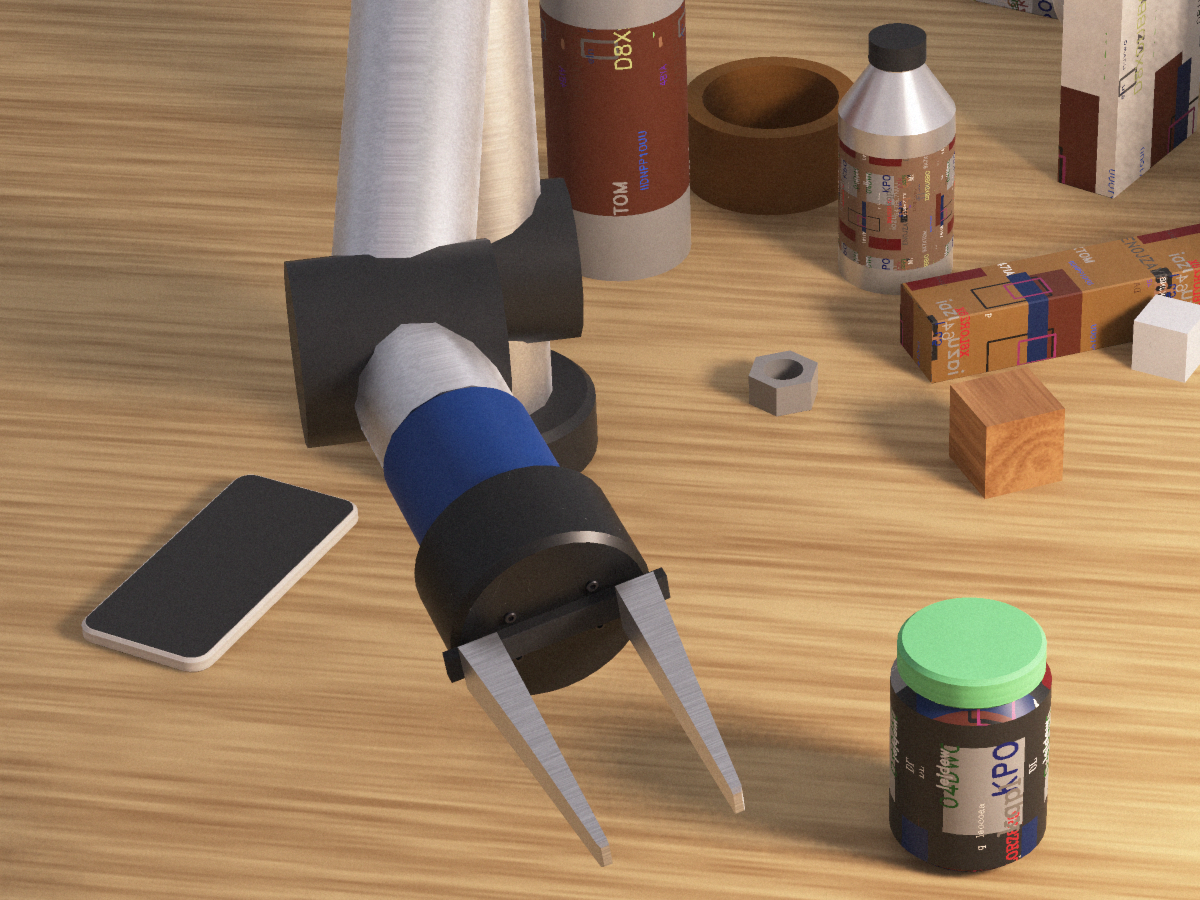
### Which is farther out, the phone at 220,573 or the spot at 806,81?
Probably the spot at 806,81.

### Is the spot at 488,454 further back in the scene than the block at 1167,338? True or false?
false

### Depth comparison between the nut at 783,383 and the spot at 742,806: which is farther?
The nut at 783,383 is the farther one.

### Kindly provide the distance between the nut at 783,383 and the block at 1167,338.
About 0.6 feet apart.

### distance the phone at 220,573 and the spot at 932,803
1.3 feet

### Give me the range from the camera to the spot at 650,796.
5.2 feet, roughly.

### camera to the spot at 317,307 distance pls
Approximately 4.9 feet.

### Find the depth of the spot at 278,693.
5.5 feet or so.

